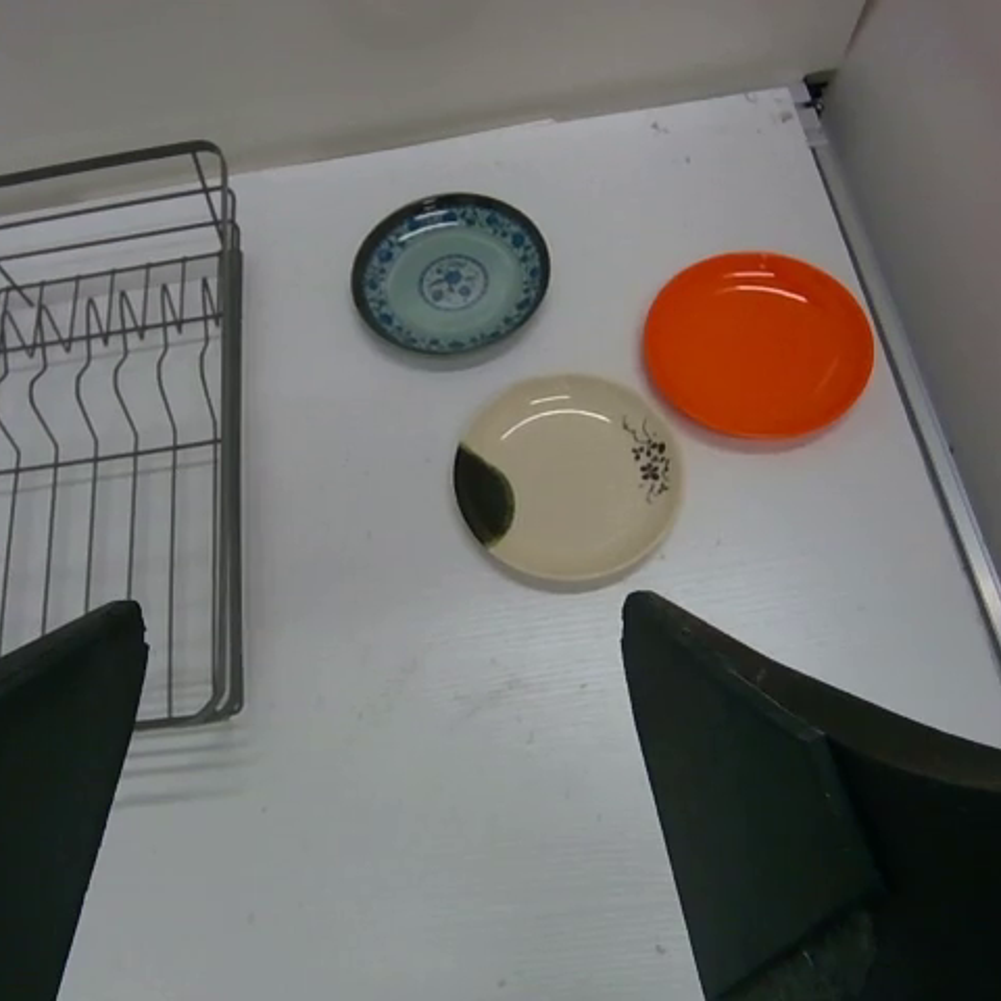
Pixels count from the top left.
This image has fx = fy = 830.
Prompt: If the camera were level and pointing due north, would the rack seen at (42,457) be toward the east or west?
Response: West

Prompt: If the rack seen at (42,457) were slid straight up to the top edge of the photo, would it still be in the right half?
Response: No

